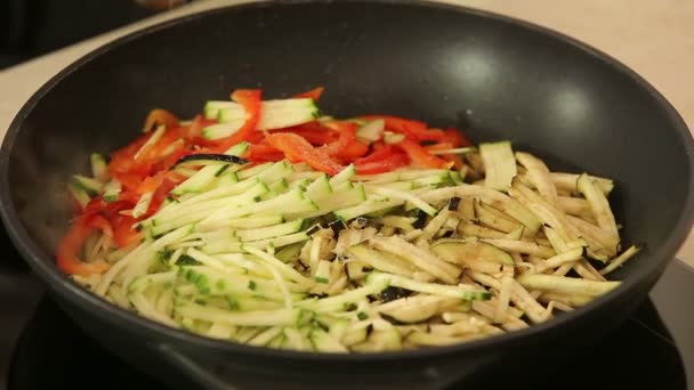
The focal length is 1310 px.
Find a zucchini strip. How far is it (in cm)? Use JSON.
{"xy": [566, 284], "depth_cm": 50.5}
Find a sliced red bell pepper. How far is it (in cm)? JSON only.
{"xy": [408, 128], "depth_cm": 61.8}
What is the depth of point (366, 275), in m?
0.501
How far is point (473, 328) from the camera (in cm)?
47.6
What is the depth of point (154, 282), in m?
0.498
